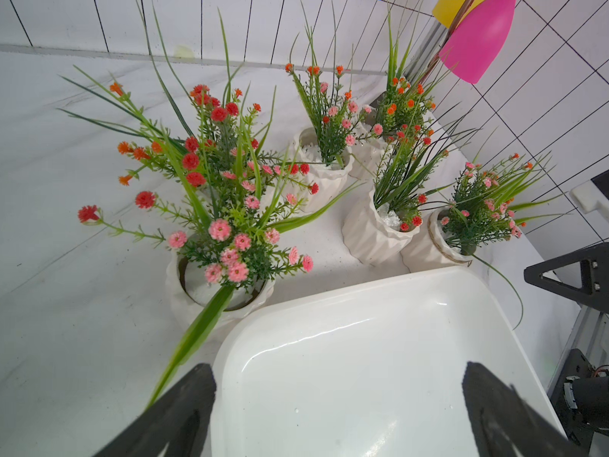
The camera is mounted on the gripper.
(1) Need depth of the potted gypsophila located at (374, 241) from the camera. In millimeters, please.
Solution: Looks like 324 mm.
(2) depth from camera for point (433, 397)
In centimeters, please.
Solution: About 30.4 cm from the camera.
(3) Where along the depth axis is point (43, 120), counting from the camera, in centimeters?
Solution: Point (43, 120) sits about 31.5 cm away.
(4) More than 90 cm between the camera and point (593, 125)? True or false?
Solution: false
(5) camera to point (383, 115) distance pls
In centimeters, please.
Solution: Close to 35.1 cm.
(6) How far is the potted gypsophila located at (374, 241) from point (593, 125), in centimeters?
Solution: Best guess: 55.4 cm.
